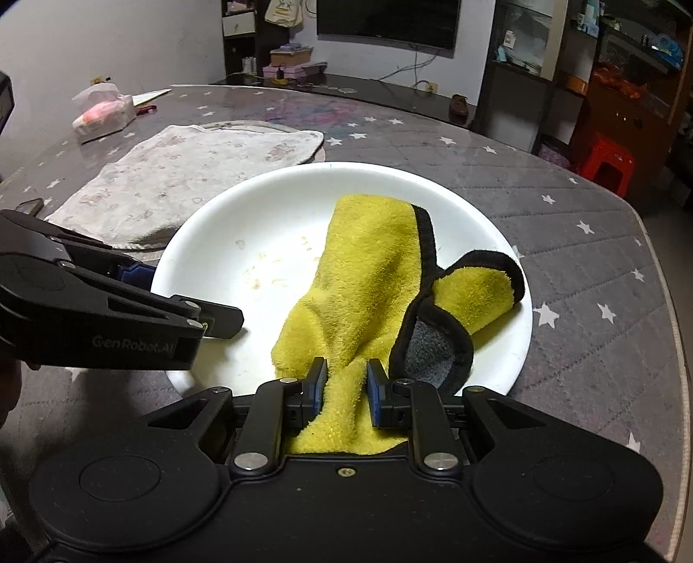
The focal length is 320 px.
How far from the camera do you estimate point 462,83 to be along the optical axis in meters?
1.750

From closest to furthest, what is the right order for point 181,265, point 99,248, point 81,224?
point 99,248 → point 181,265 → point 81,224

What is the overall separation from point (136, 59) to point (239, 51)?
0.927 metres

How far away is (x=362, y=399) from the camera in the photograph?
0.118m

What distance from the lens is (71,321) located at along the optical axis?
2.63 inches

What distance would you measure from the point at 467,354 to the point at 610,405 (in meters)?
0.145

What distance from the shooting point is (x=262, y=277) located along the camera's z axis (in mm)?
218

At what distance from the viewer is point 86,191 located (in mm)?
310

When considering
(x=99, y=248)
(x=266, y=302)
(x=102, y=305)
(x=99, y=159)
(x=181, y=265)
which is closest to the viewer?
(x=102, y=305)

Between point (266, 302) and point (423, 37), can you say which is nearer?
point (266, 302)

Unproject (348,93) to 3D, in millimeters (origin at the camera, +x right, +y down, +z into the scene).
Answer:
(17, -1179, 1725)

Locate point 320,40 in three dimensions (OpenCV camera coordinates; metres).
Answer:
(-0.192, -1.896, 1.960)

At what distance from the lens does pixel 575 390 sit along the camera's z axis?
0.169m

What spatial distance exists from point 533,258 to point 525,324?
0.425ft

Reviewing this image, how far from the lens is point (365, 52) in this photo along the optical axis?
1.903m

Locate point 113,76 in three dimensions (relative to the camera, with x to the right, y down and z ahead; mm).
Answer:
(-1444, -1307, 1294)

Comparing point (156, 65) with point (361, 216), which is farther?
point (156, 65)

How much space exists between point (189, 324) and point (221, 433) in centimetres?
5.2

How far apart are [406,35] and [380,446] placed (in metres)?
2.370

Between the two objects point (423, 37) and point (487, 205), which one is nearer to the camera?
point (487, 205)

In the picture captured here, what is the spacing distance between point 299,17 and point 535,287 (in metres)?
2.651

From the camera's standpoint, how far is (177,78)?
1.749m

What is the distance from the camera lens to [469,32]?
1473mm
